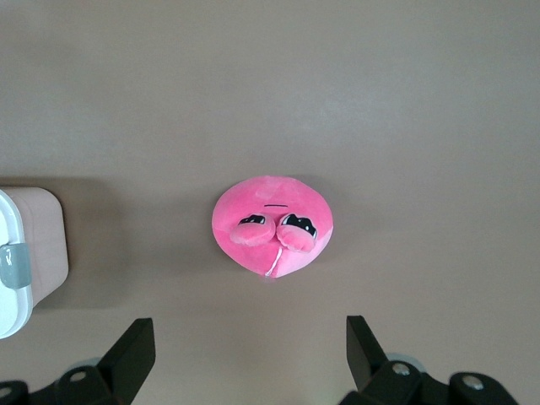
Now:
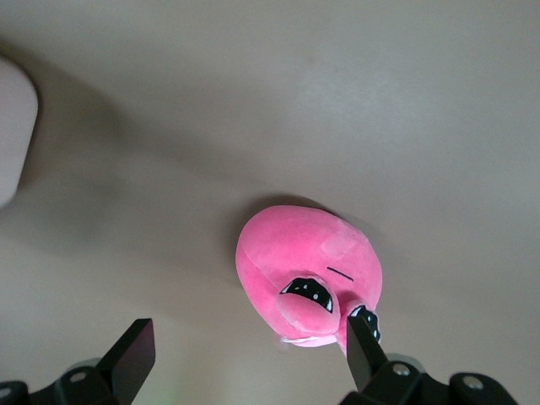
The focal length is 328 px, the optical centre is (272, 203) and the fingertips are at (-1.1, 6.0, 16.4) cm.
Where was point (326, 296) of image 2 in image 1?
[260, 218]
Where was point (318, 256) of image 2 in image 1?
[255, 201]
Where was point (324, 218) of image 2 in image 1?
[255, 179]
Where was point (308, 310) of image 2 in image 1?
[245, 228]
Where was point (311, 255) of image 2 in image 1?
[250, 203]
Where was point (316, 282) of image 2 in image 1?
[255, 215]
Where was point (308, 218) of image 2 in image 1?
[244, 184]
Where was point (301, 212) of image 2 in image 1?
[239, 183]
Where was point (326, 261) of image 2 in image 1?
[262, 202]
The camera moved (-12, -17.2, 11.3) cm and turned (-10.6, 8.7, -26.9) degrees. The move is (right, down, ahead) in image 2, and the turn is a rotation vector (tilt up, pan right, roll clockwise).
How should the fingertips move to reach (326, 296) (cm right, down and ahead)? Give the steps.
In image 1: (260, 218)
Lens distortion: small
Corrected for the turn = (260, 218) rotated by (10.6, -8.7, 26.9) degrees = (219, 140)
Disparity in y = 140 - 296 = -156 px
Pixels from centre = 140 - 203 = -63 px
Depth = (focal length × move down - pixels from centre × move ahead) / disparity = (328 × (-17.2) - (-63) × 11.3) / (-156) = (-5641.6 - (-711.9)) / (-156) = -4929.7 / (-156) = 31.6 cm
Right of the camera = (x - centre x) × depth / focal length = (326 - 272) × 31.6 / 328 = 5.2 cm
Down from the camera = (y - centre y) × depth / focal length = (296 - 203) × 31.6 / 328 = 9.0 cm
From the fingertips = (right, down, depth) - fingertips = (5.2, 9.0, 31.6) - (-1.1, 6.0, 16.4) = (6.3, 3.0, 15.2) cm
Would the fingertips close on that exact spot? no
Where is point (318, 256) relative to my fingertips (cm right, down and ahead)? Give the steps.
In image 1: (255, 201)
Lens distortion: small
Corrected for the turn = (255, 201) rotated by (10.6, -8.7, 26.9) degrees = (222, 121)
Disparity in y = 121 - 256 = -135 px
Pixels from centre = 121 - 203 = -82 px
Depth = (focal length × move down - pixels from centre × move ahead) / disparity = (328 × (-17.2) - (-82) × 11.3) / (-135) = (-5641.6 - (-926.6)) / (-135) = -4715 / (-135) = 34.9 cm
Right of the camera = (x - centre x) × depth / focal length = (318 - 272) × 34.9 / 328 = 4.9 cm
Down from the camera = (y - centre y) × depth / focal length = (256 - 203) × 34.9 / 328 = 5.6 cm
From the fingertips = (right, down, depth) - fingertips = (4.9, 5.6, 34.9) - (-1.1, 6.0, 16.4) = (6.0, -0.4, 18.5) cm
Would the fingertips close on that exact spot? no
